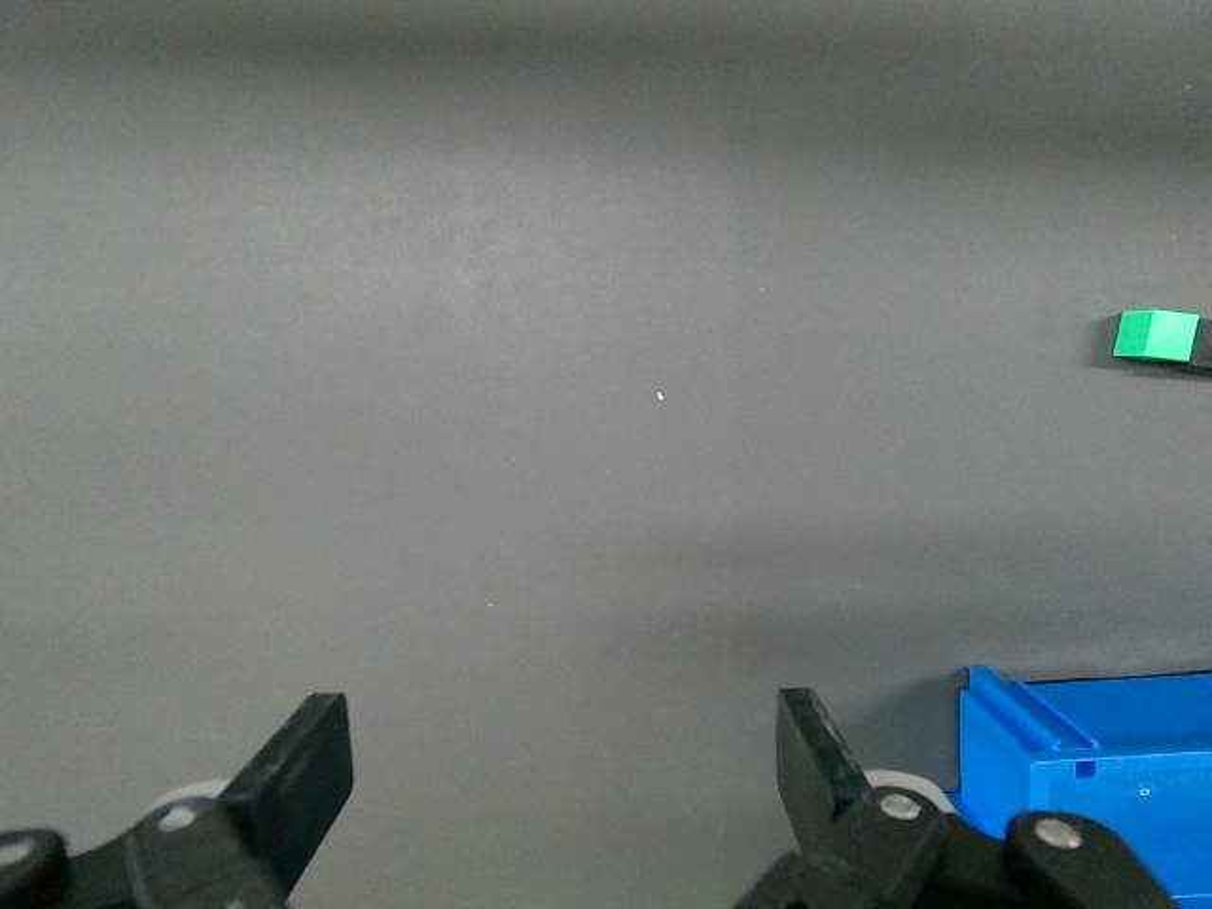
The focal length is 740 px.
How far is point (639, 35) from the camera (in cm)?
55.4
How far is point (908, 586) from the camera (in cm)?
60.9
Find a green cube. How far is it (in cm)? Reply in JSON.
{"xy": [1150, 332], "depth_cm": 54.2}
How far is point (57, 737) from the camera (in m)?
0.649
